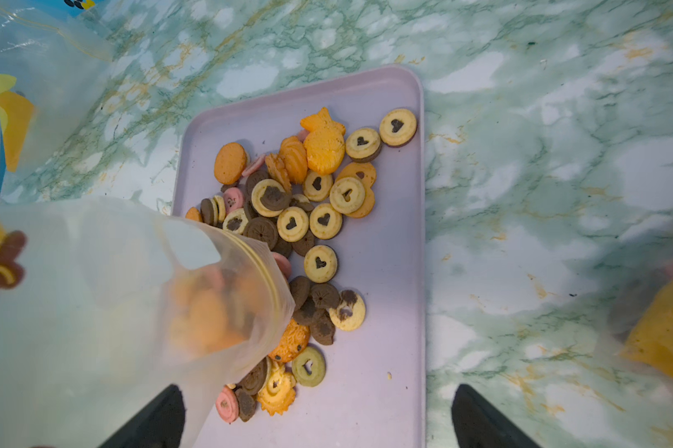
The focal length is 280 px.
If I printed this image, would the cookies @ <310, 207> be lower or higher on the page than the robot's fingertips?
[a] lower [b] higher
[b] higher
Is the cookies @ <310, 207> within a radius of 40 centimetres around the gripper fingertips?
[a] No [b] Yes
[b] Yes
